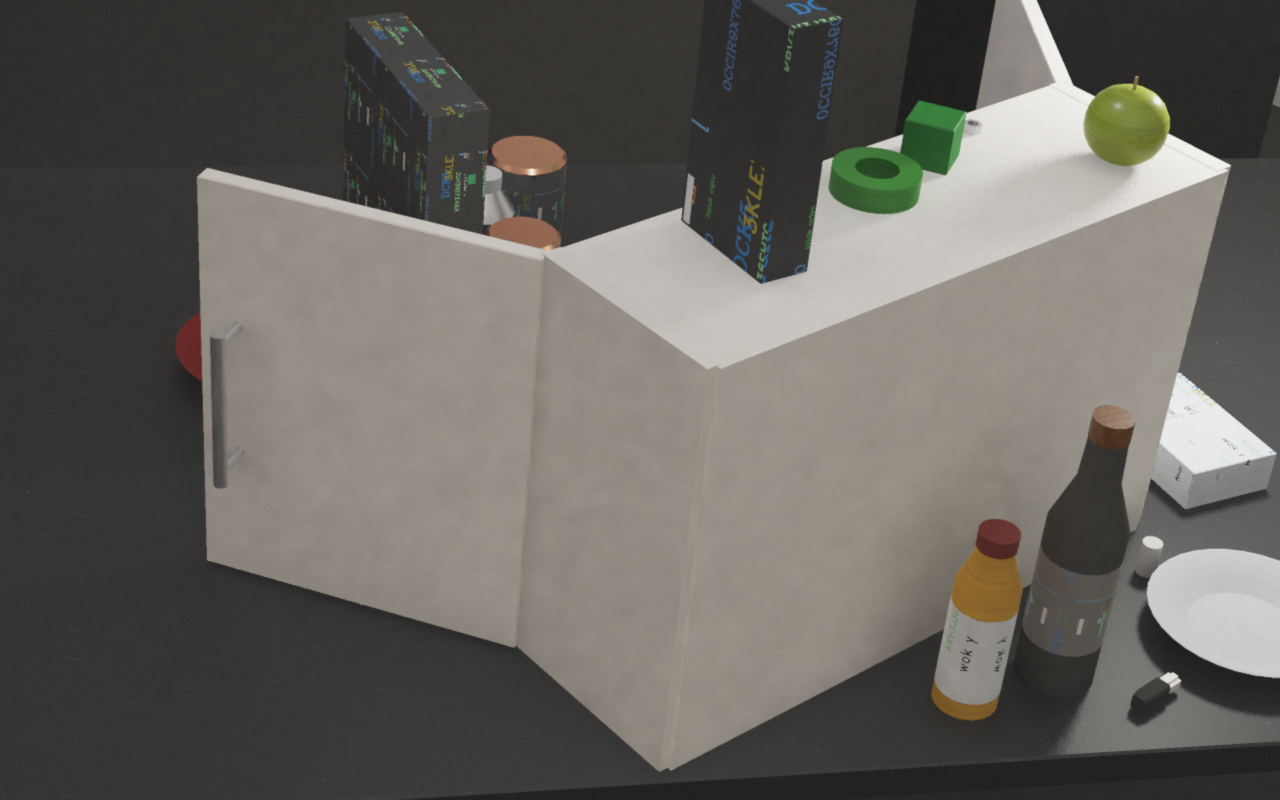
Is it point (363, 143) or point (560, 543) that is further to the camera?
point (363, 143)

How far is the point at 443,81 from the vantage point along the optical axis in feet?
5.894

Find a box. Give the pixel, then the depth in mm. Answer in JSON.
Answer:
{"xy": [1207, 451], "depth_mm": 1901}

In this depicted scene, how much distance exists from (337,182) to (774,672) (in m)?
0.857

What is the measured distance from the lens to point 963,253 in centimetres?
154.0

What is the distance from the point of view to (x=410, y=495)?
1.624 meters

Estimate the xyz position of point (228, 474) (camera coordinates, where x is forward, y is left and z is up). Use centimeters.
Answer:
(167.0, 30.4, -5.5)

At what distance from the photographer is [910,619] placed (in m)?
1.691

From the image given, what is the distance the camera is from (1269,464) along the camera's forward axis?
75.25 inches

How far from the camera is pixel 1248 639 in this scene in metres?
1.746

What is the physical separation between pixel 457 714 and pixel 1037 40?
0.732m

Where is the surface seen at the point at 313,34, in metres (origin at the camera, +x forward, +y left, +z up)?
(4.011, 0.579, 0.648)

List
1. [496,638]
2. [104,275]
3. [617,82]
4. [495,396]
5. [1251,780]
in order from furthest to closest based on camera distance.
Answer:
[617,82] > [1251,780] > [104,275] > [496,638] > [495,396]

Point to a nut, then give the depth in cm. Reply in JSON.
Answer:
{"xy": [972, 127], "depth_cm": 169.0}

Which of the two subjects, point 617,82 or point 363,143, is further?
point 617,82

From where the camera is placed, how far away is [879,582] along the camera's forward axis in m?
1.636

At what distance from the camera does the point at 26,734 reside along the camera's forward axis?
5.085ft

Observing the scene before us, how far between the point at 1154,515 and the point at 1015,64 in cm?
39.9

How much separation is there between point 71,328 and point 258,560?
0.393 meters
